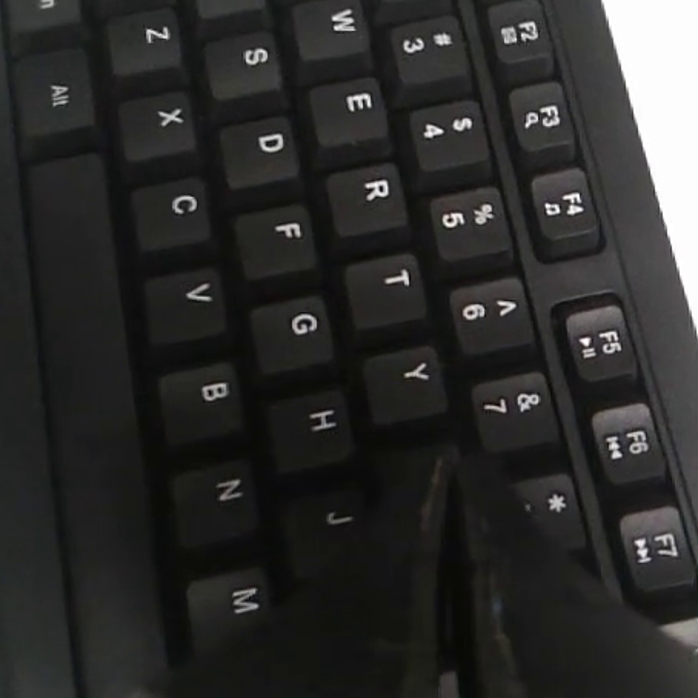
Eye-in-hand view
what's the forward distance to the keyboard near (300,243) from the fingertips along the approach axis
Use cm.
4.4 cm

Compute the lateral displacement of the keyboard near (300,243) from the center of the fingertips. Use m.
0.028 m to the left

